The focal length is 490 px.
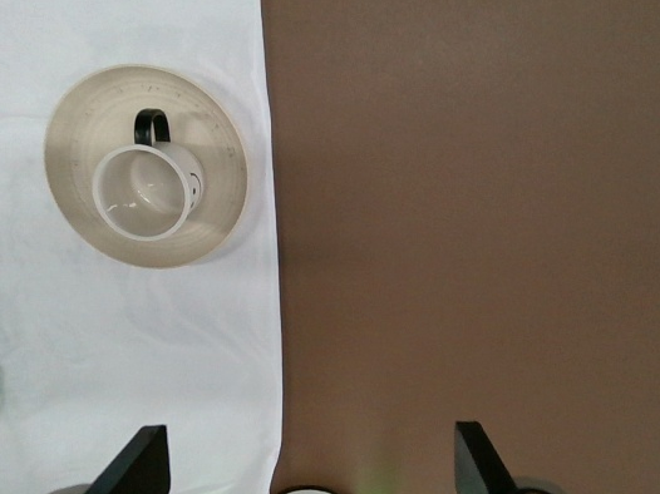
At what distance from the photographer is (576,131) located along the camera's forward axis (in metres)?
0.538

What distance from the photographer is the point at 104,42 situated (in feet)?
1.722

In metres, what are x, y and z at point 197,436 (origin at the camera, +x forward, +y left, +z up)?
(0.660, 0.180, -0.259)

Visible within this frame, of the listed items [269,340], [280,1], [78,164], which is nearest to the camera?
[280,1]

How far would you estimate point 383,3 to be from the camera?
50.7cm

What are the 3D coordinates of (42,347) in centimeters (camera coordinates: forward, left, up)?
(62.6, 36.9, -12.9)

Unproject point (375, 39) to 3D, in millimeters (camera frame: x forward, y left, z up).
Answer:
(518, -49, 221)

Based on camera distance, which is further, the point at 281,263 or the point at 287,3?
the point at 281,263

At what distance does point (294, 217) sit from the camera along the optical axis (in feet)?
1.886

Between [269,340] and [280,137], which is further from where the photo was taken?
[269,340]

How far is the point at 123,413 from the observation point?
652mm

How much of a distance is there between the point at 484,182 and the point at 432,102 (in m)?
0.110

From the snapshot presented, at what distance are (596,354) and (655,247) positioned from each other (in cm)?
15.3

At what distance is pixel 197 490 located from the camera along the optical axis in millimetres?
689

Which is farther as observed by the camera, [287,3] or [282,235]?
[282,235]

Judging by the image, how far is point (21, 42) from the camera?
1.728 feet

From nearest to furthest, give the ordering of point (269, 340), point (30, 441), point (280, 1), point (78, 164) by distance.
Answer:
point (280, 1)
point (78, 164)
point (269, 340)
point (30, 441)

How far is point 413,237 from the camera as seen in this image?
0.578 meters

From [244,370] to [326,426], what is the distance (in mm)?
140

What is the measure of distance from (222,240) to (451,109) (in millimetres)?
298

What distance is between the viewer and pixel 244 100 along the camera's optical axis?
538mm

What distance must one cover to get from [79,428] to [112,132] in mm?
403

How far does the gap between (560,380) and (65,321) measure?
0.642 m
